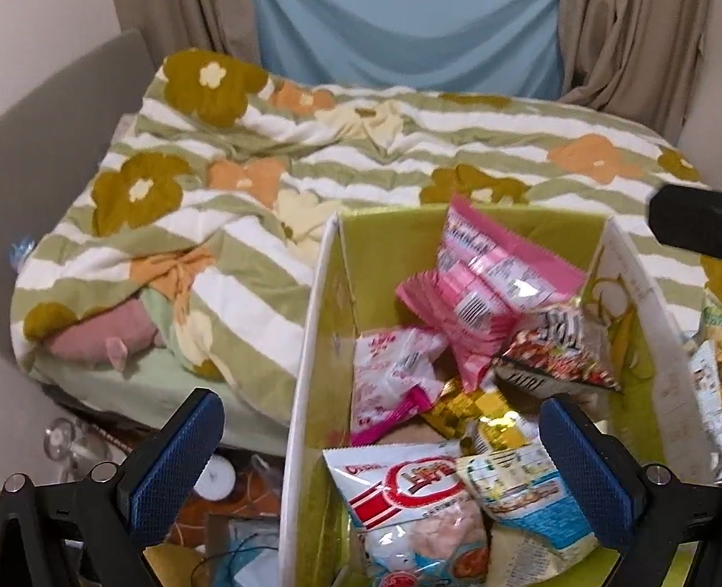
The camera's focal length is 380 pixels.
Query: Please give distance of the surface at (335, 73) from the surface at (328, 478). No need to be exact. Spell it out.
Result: One hundred forty-three centimetres
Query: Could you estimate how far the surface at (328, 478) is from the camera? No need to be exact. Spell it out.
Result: Twenty-two centimetres
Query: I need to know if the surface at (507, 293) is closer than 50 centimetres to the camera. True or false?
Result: True
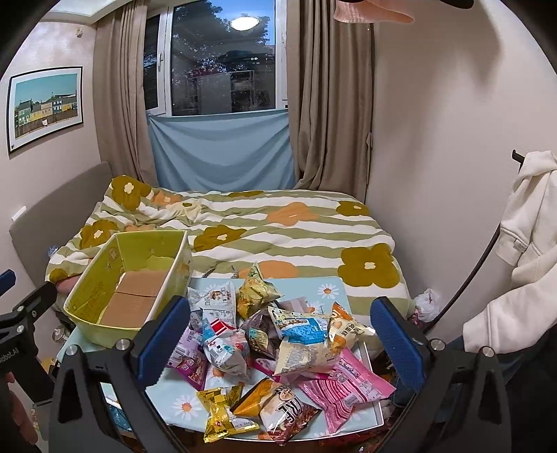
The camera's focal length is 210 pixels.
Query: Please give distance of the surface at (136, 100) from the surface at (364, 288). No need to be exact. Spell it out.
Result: One hundred eighty-seven centimetres
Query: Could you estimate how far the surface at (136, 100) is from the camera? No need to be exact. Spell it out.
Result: One hundred eight centimetres
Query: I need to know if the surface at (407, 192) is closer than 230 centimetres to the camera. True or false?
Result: True
